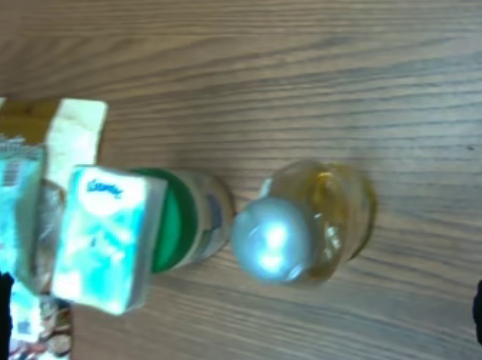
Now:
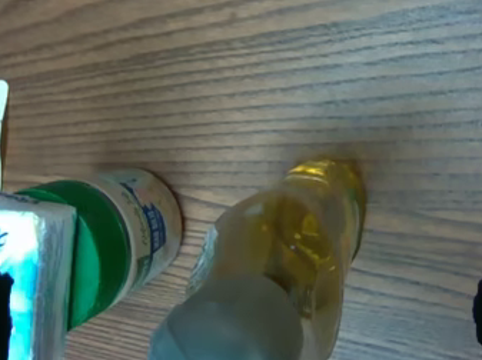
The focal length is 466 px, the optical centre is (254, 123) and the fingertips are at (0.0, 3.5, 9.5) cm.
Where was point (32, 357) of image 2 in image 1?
[131, 279]
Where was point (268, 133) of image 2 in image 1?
[303, 149]
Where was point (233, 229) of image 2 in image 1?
[282, 178]
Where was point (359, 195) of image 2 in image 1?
[371, 196]
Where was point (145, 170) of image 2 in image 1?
[207, 173]
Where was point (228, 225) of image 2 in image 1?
[275, 176]
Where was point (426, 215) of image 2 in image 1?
[423, 215]
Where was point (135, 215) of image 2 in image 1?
[202, 198]
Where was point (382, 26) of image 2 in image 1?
[394, 72]
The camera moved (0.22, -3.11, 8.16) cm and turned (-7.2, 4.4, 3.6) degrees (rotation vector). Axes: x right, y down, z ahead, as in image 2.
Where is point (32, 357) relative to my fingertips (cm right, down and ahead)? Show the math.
Same point in image 1: (131, 279)
Lens distortion: small
Without the rotation = (131, 279) rotated by (7.2, -4.4, -3.6) degrees = (105, 227)
Disparity in y = 227 - 357 = -130 px
Pixels from centre = 227 - 123 = 104 px
Depth = (focal length * move down - pixels from centre * move ahead) / disparity = (466 * (-3.11) - 104 * 8.16) / (-130) = (-1449.26 - 848.64) / (-130) = -2297.9 / (-130) = 17.7 cm
Right of the camera: about -8.6 cm
Down from the camera: about 9.0 cm
From the fingertips = (right, down, depth) - fingertips = (-8.6, 9.0, 17.7) - (0.0, 3.5, 9.5) = (-8.6, 5.5, 8.2) cm
Between the fingers? no
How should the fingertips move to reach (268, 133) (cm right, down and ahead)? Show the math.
Same point in image 1: (303, 149)
Lens distortion: small
Without the rotation = (303, 149) rotated by (7.2, -4.4, -3.6) degrees = (267, 88)
Disparity in y = 88 - 133 = -45 px
Pixels from centre = 88 - 123 = -35 px
Depth = (focal length * move down - pixels from centre * move ahead) / disparity = (466 * (-3.11) - (-35) * 8.16) / (-45) = (-1449.26 - (-285.6)) / (-45) = -1163.66 / (-45) = 25.9 cm
Right of the camera = (x - centre x) * depth / focal length = (268 - 254) * 25.9 / 466 = 0.8 cm
Down from the camera = (y - centre y) * depth / focal length = (133 - 123) * 25.9 / 466 = 0.6 cm
From the fingertips = (right, down, depth) - fingertips = (0.8, 0.6, 25.9) - (0.0, 3.5, 9.5) = (0.8, -2.9, 16.4) cm
Between the fingers? no
